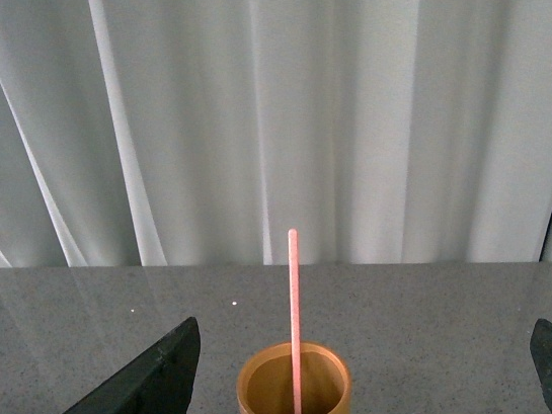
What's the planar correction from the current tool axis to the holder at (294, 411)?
left: 3.4 cm / down: 22.4 cm
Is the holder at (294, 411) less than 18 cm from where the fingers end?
no
